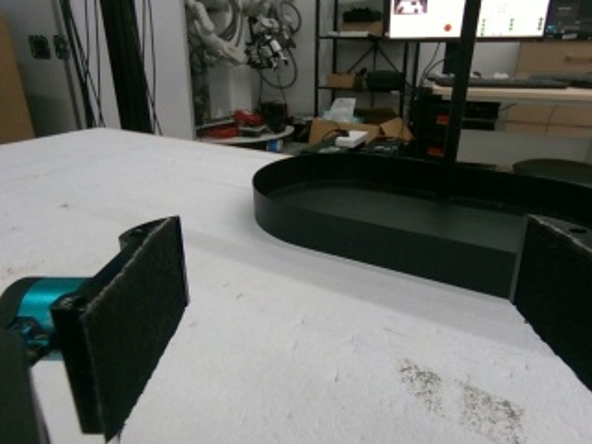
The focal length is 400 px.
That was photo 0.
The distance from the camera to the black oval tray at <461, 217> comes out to 33.5 cm.
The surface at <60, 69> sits 191.5 cm from the camera.
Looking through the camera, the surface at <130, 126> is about 139.9 cm away.
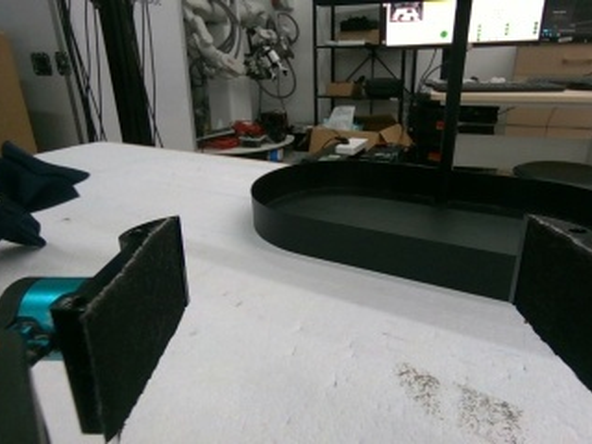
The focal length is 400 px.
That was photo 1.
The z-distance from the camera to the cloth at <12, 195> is 25.3 cm.
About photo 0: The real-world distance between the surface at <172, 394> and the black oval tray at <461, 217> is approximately 26.4 cm.
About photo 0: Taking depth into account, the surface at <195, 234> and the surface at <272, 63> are 294.7 cm apart.
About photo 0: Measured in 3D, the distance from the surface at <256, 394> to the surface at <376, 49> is 339.7 cm.
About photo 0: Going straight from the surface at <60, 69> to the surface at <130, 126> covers 84.6 cm.
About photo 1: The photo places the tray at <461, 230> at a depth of 32.0 cm.
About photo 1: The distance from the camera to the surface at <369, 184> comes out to 40.3 cm.
